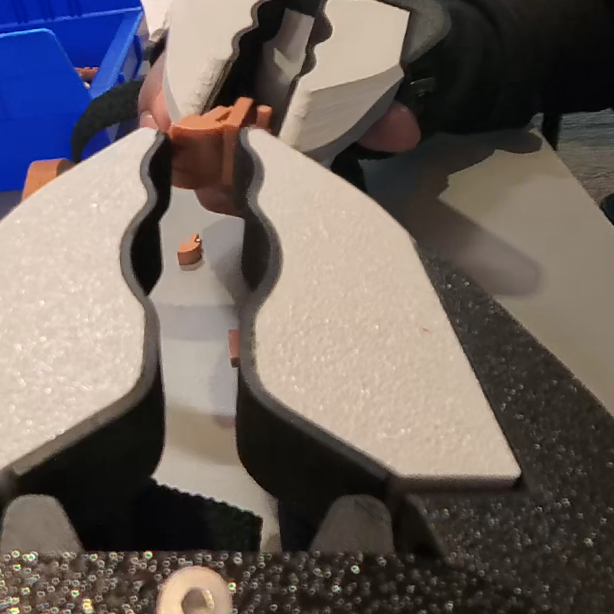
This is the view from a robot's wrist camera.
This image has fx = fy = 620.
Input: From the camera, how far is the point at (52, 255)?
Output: 8.5 centimetres
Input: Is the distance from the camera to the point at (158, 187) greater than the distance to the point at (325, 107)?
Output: no
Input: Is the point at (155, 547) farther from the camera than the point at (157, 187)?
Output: yes
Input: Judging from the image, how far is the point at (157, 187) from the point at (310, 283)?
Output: 3.9 centimetres
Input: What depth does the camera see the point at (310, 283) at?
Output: 8.8 centimetres
